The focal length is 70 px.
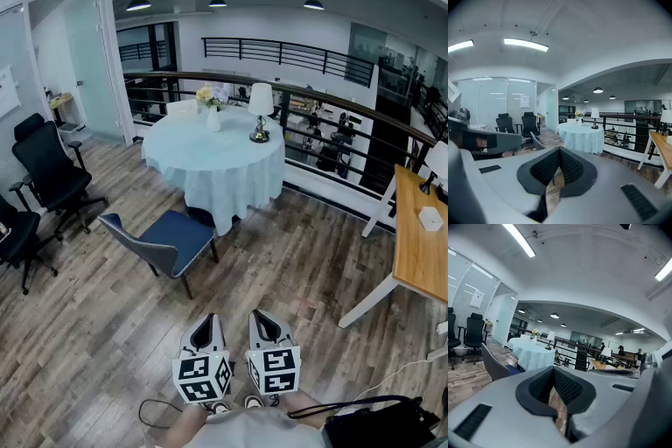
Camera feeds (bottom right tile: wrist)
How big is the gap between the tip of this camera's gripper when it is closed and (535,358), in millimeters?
956

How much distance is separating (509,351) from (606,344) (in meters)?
6.769

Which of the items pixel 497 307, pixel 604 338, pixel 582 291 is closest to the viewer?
pixel 582 291

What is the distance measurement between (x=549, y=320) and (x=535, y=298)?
12.771 feet

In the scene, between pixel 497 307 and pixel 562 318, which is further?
pixel 562 318

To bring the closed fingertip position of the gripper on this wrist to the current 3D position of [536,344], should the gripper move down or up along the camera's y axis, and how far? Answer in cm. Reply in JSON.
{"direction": "down", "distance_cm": 14.4}

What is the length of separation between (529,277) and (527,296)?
3.701ft

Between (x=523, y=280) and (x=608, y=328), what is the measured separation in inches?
268.68

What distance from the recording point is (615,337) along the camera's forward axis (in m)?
5.050

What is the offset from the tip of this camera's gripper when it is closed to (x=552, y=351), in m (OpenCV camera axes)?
(-0.144, 0.253, 1.150)

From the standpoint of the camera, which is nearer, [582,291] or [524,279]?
[582,291]

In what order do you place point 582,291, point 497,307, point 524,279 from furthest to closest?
point 497,307
point 524,279
point 582,291

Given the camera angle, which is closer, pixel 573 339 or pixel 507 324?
pixel 507 324

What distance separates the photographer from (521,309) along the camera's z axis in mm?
4196

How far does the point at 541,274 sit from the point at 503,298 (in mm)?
2146

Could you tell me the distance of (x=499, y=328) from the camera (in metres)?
2.172

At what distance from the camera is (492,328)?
228.0 centimetres

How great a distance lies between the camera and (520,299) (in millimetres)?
2286

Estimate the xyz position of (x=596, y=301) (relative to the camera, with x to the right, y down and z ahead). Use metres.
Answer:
(1.119, -1.013, 1.727)

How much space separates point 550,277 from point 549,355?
288.1 cm

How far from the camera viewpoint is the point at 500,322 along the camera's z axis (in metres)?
2.182

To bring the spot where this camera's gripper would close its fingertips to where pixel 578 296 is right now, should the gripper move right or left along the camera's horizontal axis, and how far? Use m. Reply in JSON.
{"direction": "right", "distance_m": 0.597}

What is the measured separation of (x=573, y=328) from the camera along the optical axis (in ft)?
18.791

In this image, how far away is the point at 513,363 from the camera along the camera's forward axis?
1.478m

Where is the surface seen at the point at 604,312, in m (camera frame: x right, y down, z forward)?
(1.388, -0.715, 1.808)

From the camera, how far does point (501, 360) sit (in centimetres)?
138.4

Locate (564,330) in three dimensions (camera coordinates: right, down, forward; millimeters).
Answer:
(359, -432, 5644)
